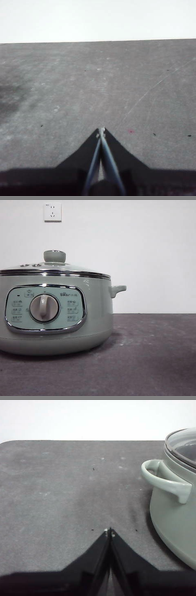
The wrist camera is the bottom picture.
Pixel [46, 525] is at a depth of 31.5 cm.
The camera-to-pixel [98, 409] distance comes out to 67.7 cm.
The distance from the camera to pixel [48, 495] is 39.6 cm.
